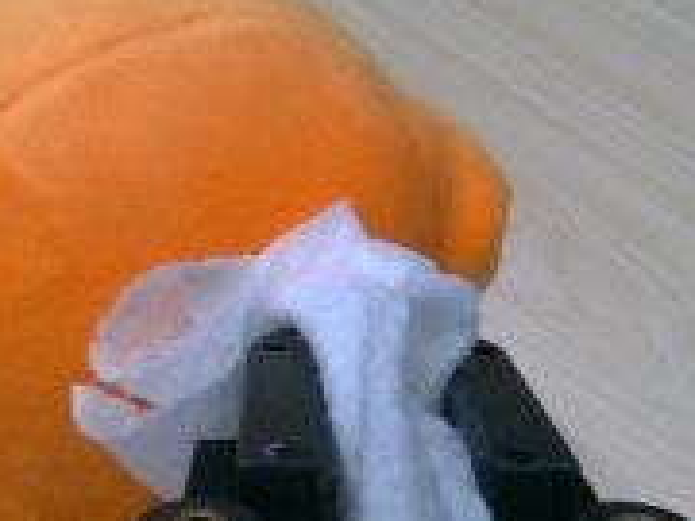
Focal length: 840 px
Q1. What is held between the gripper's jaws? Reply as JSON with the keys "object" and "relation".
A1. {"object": "white wipe", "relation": "between the gripper's jaws"}

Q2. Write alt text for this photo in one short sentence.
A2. A black gripper holds a crumpled white wipe against a soft orange object on a pale wood-grain surface.

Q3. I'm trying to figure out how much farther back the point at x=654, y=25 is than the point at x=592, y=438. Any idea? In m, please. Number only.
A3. 0.115

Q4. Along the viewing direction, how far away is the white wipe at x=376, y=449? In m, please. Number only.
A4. 0.082

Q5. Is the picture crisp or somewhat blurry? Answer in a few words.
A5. Somewhat blurry

